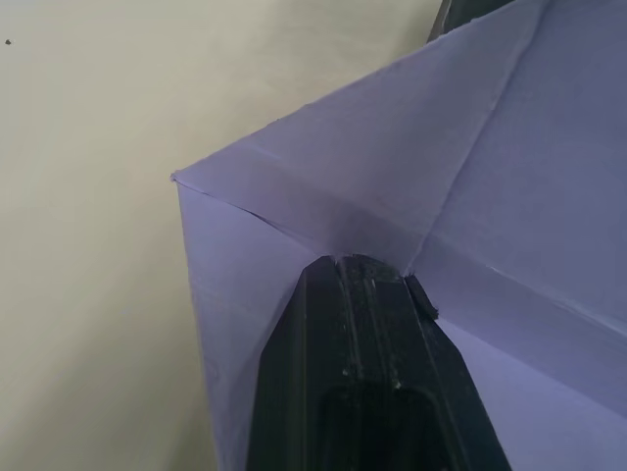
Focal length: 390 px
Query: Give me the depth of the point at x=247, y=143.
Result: Looks like 9.1 centimetres.
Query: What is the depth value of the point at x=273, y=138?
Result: The point at x=273, y=138 sits about 8.9 centimetres away.
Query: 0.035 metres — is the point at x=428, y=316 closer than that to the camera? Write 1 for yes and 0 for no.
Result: 0
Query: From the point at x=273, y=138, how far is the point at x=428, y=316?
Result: Estimated: 5.1 centimetres.
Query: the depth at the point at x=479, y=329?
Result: Depth: 9.2 centimetres.
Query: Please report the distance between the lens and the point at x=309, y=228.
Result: About 9.3 centimetres.
